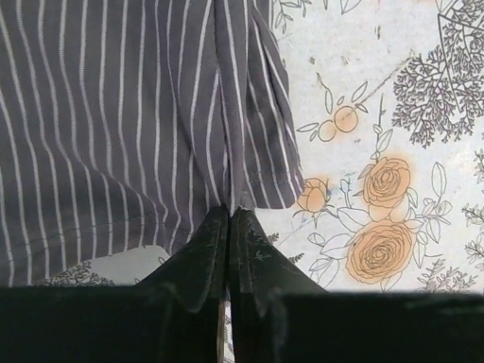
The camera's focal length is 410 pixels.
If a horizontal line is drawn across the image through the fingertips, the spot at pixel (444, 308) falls below it.
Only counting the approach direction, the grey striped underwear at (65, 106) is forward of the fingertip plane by 0.033 m.
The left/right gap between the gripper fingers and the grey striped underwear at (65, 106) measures 0.064 m to the left.
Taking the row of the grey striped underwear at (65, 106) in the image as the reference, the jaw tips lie below it.
